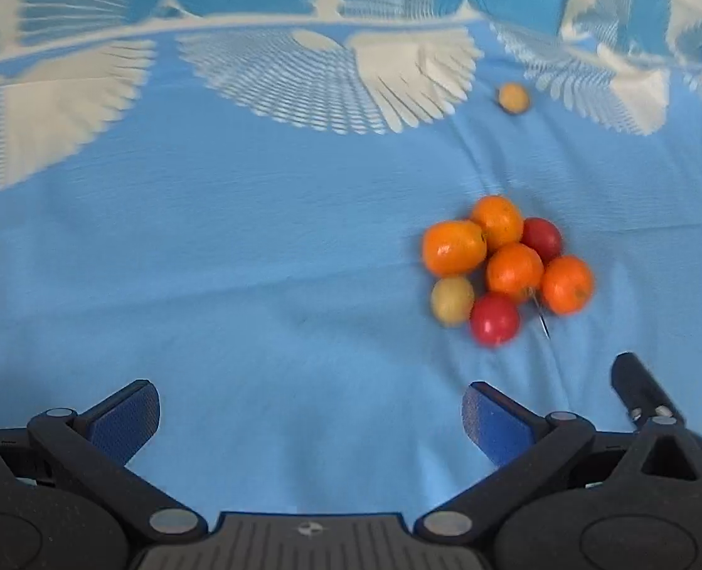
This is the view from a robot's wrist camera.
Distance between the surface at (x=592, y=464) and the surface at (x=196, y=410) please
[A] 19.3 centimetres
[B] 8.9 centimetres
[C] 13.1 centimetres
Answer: A
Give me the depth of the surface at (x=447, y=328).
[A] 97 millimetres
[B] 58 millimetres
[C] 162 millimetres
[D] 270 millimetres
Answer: D
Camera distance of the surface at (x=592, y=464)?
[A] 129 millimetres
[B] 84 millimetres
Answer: B
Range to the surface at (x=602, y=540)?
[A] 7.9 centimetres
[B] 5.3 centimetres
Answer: B
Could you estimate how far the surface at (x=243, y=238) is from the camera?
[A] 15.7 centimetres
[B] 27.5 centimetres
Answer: B
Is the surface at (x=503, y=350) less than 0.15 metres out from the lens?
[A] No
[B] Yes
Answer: A
